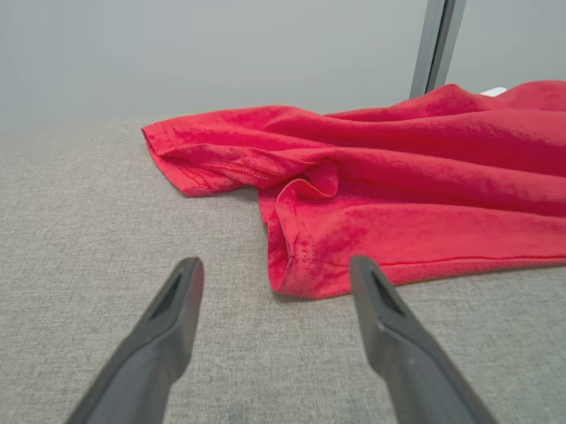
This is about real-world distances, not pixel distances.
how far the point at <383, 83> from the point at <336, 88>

I'd say 0.087 metres.

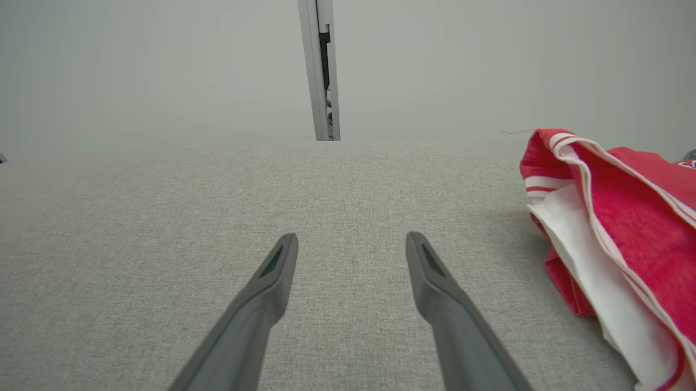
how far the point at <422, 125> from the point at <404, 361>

I'd say 0.636 metres.

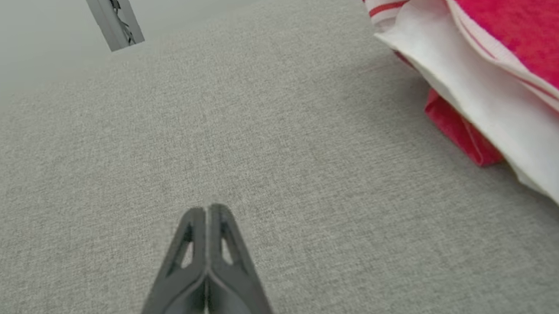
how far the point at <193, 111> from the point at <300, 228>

I'd say 0.121 metres.

